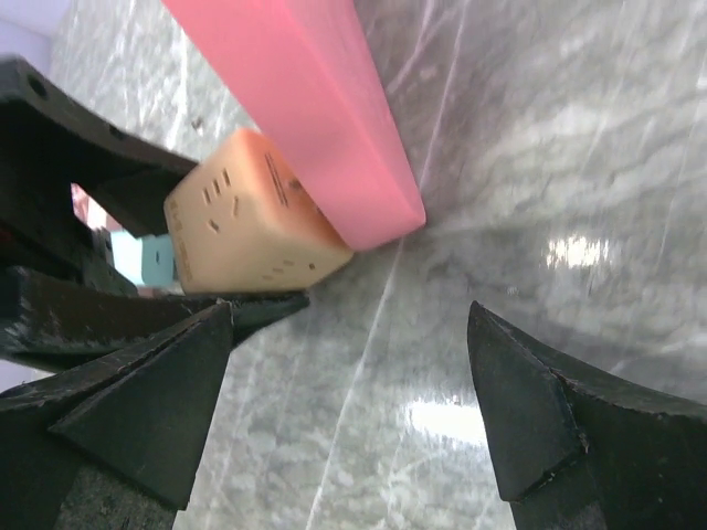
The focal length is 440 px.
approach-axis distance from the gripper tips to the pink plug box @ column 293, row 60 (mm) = 42
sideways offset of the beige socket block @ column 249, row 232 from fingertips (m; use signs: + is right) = -0.036
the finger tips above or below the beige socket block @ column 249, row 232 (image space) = below
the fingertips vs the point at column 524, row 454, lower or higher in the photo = higher
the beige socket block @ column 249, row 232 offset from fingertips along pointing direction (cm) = 2.9
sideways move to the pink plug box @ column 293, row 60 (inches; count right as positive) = -0.6
